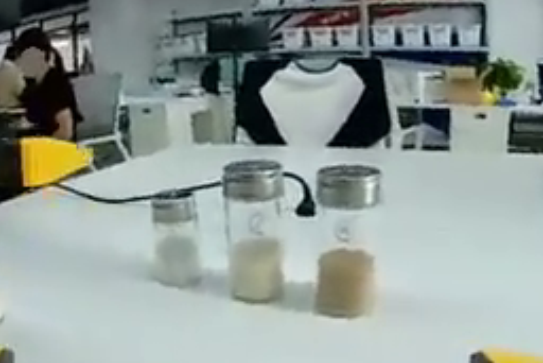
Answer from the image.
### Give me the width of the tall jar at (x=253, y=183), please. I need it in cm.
4.7 cm

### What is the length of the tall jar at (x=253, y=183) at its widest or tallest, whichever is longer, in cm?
12.9 cm

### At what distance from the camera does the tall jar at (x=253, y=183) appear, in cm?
37.5 cm

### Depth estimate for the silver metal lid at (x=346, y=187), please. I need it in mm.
340 mm

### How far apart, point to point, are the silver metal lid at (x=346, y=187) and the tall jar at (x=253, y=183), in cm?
8.0 cm

